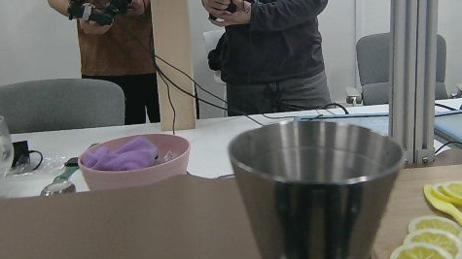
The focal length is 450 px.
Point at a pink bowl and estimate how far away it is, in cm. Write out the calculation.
Location: (96, 178)
Edges: (80, 167), (187, 155)
Apparent size = √((187 − 80)² + (167 − 155)²) = 108 px
Real size ≈ 18.3 cm
Depth = focal length × real size ÷ apparent size = 450 × 18.3 ÷ 108 = 76.2 cm
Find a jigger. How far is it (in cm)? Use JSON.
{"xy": [312, 237], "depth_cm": 12.7}
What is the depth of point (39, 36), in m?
2.374
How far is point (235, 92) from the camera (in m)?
1.655
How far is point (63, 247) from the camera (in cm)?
54.2
